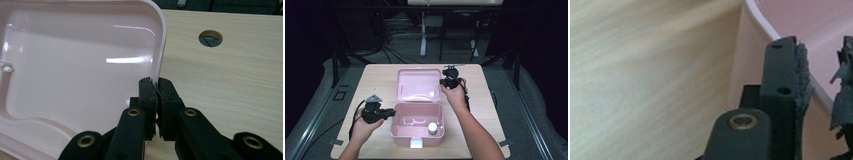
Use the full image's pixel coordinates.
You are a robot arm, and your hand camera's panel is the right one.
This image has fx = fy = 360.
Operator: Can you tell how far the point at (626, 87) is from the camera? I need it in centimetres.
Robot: I'd estimate 23.8cm.
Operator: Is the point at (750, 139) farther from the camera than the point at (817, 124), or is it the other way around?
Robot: The farther one is the point at (817, 124).
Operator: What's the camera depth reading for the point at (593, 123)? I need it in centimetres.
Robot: 22.9cm or so.
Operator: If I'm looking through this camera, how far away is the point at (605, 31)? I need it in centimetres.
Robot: Estimated at 25.2cm.
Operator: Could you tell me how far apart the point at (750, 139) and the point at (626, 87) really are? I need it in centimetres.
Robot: Around 18.0cm, point to point.
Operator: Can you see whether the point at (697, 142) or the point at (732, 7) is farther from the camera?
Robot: That would be the point at (732, 7).
